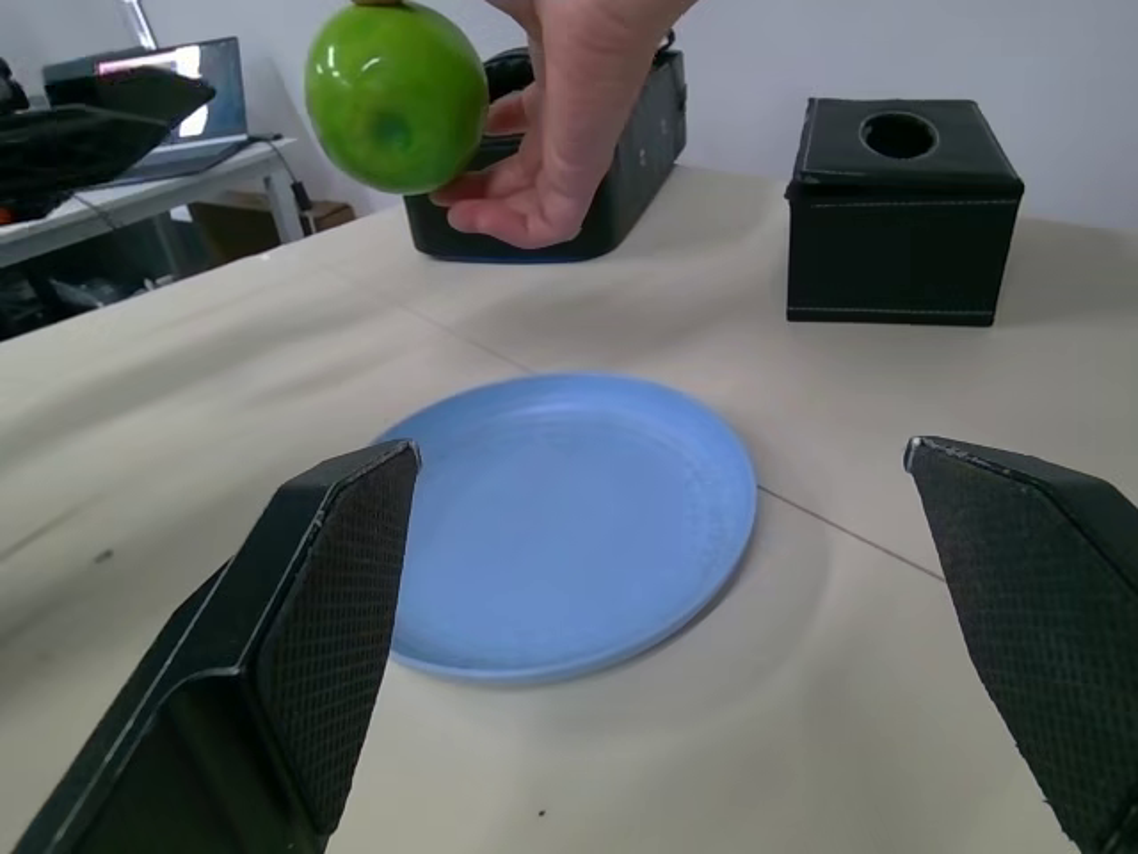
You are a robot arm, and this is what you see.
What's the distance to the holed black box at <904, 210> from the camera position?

0.382 meters

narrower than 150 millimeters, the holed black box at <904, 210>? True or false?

true

